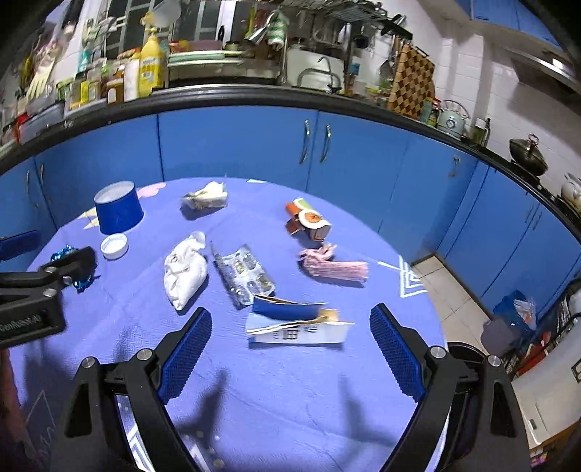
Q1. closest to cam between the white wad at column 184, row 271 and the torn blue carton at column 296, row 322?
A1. torn blue carton

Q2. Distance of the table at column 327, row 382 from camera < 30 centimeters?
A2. yes

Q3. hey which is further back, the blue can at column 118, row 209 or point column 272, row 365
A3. blue can at column 118, row 209

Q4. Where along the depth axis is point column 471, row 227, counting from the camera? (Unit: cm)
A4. 100.2

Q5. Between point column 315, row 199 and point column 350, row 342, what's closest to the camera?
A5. point column 350, row 342

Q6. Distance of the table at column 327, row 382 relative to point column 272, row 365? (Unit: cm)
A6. 4.7

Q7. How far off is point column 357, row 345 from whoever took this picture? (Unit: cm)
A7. 17.7

